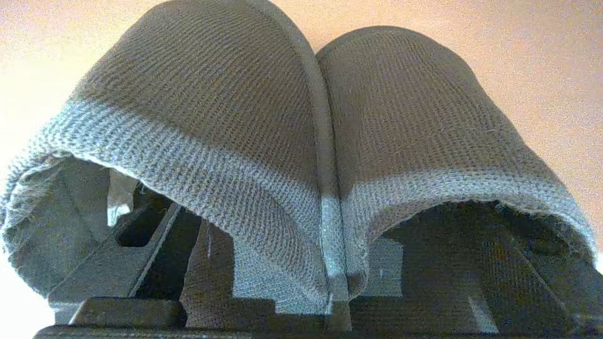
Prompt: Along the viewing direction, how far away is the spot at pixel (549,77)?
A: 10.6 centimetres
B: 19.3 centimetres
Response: B: 19.3 centimetres

